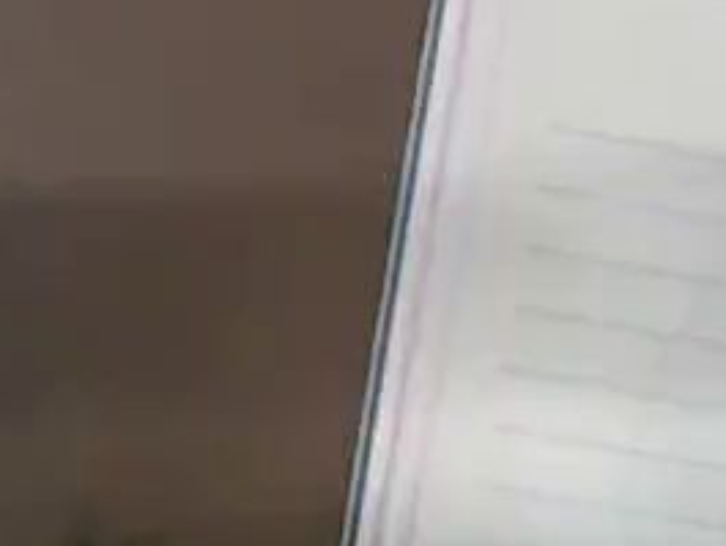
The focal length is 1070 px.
Estimate how far from the lens the spot at (135, 497) is. Reply in plain English.

The distance from the camera to the spot at (135, 497) is 15.0 centimeters.

What's the depth of the spot at (316, 50) in this frame? Reply in plain English.

The spot at (316, 50) sits 14.0 centimeters from the camera.

Could you estimate how far the spot at (313, 336) is from the camera? Reply in plain English.

In this image, the depth of the spot at (313, 336) is roughly 14.4 centimeters.

